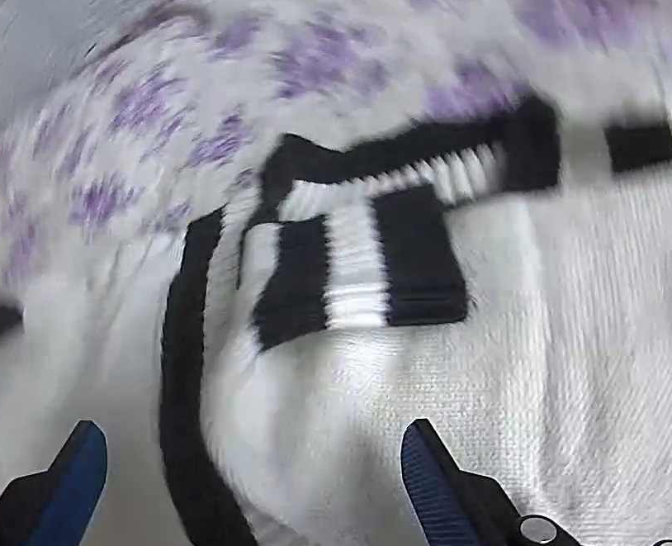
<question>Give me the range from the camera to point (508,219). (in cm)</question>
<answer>16.9 centimeters</answer>
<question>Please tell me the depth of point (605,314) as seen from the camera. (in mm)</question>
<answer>135 millimeters</answer>
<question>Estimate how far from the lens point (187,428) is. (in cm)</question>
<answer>20.0 centimeters</answer>
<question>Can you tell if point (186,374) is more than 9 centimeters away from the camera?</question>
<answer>yep</answer>
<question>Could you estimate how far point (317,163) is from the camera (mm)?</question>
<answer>252 millimeters</answer>
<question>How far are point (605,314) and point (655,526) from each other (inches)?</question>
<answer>2.5 inches</answer>
